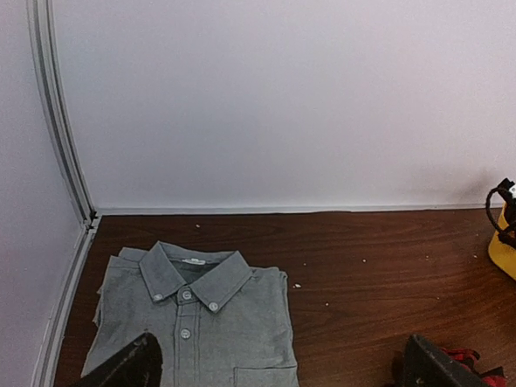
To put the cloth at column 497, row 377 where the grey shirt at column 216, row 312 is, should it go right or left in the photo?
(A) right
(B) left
(B) left
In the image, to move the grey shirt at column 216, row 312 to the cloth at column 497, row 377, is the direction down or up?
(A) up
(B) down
(B) down
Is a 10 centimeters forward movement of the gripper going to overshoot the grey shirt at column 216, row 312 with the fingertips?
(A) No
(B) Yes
(A) No
